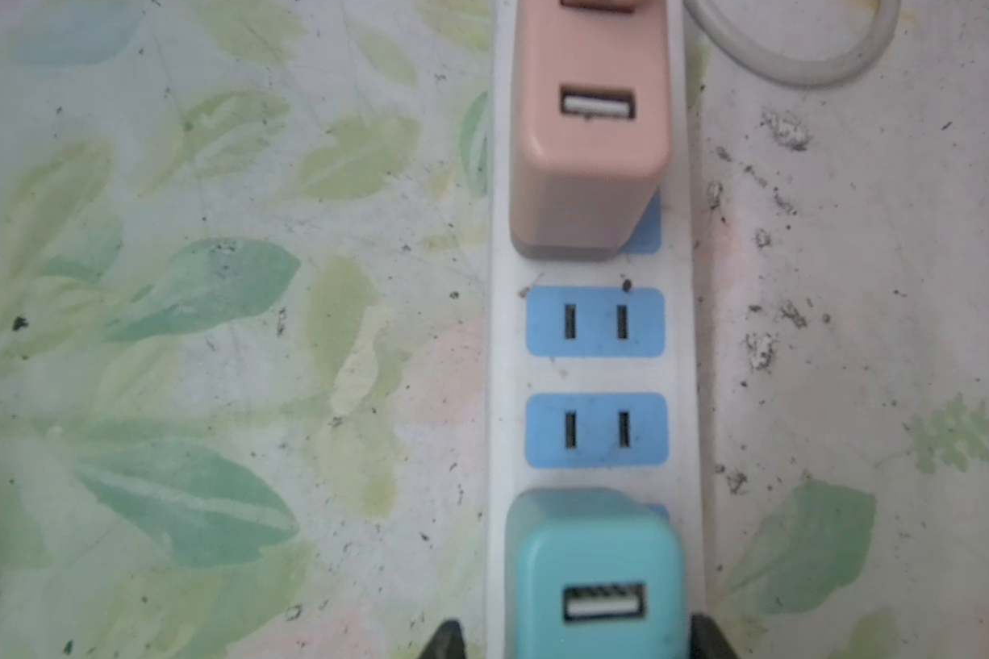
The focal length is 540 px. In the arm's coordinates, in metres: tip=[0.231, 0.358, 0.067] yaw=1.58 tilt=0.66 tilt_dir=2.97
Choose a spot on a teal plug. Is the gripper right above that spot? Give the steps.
Teal plug: at (596, 632)
Spot straight below the gripper: (569, 649)
Offset right in the picture ≈ 0.002 m
Offset up in the picture ≈ 0.006 m
Picture right, in the arm's axes = (cos(yaw), sin(yaw)) = (cos(1.58), sin(1.58)) = (-0.009, 1.000)
Picture up, in the arm's axes = (-sin(yaw), cos(yaw)) = (-1.000, -0.009)
Move = offset right × picture right + offset up × picture up = 0.002 × (-0.009, 1.000) + 0.006 × (-1.000, -0.009) = (-0.006, 0.002) m
Goal = tip + move = (0.231, 0.358) + (-0.006, 0.002) = (0.225, 0.360) m
Distance to move = √((-0.006)² + 0.002²) = 0.006 m
Lined up (within 0.02 m)? 0.006 < 0.02, so yes
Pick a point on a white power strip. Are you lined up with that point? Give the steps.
White power strip: at (596, 373)
Spot straight below the gripper: (569, 649)
Offset right in the picture ≈ 0.009 m
Offset up in the picture ≈ 0.048 m
Picture right, in the arm's axes = (cos(yaw), sin(yaw)) = (cos(1.58), sin(1.58)) = (-0.009, 1.000)
Picture up, in the arm's axes = (-sin(yaw), cos(yaw)) = (-1.000, -0.009)
Move = offset right × picture right + offset up × picture up = 0.009 × (-0.009, 1.000) + 0.048 × (-1.000, -0.009) = (-0.048, 0.009) m
Goal = tip + move = (0.231, 0.358) + (-0.048, 0.009) = (0.183, 0.367) m
Distance to move = √((-0.048)² + 0.009²) = 0.049 m
Lined up (within 0.02 m)? 0.049 ≥ 0.02, so no
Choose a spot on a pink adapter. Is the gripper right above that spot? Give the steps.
Pink adapter: at (592, 104)
Spot straight below the gripper: (569, 649)
Offset right in the picture ≈ 0.001 m
Offset up in the picture ≈ 0.085 m
Picture right, in the arm's axes = (cos(yaw), sin(yaw)) = (cos(1.58), sin(1.58)) = (-0.009, 1.000)
Picture up, in the arm's axes = (-sin(yaw), cos(yaw)) = (-1.000, -0.009)
Move = offset right × picture right + offset up × picture up = 0.001 × (-0.009, 1.000) + 0.085 × (-1.000, -0.009) = (-0.085, 0.000) m
Goal = tip + move = (0.231, 0.358) + (-0.085, 0.000) = (0.146, 0.358) m
Distance to move = √((-0.085)² + 0.000²) = 0.085 m
Lined up (within 0.02 m)? 0.085 ≥ 0.02, so no
